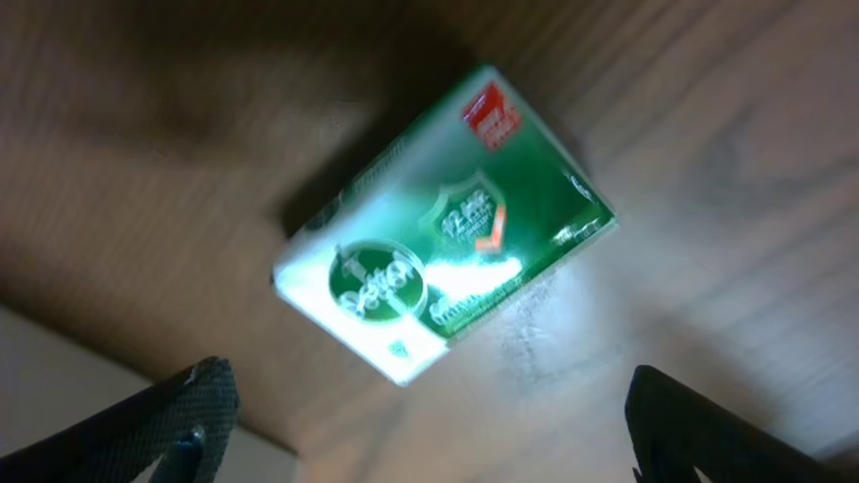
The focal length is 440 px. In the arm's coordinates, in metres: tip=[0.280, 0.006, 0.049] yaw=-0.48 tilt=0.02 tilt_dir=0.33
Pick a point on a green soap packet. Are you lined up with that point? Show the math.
Green soap packet: pixel (473, 203)
Going straight down, the gripper lands at: (424, 313)
Gap right in the picture ~ 0.012 m
Gap up in the picture ~ 0.035 m
Picture right, in the arm's axes = (cos(yaw), sin(yaw)) = (cos(-0.48), sin(-0.48)) = (0.887, -0.462)
Picture up, in the arm's axes = (-sin(yaw), cos(yaw)) = (0.462, 0.887)
Move = gap right * picture right + gap up * picture up = 0.012 * (0.887, -0.462) + 0.035 * (0.462, 0.887) = (0.027, 0.026) m
Target = tip + move = (0.280, 0.006) + (0.027, 0.026) = (0.307, 0.032) m
Distance to move = sqrt(0.027**2 + 0.026**2) = 0.037 m
Lined up (within 0.02 m)? 0.037 >= 0.02, so no
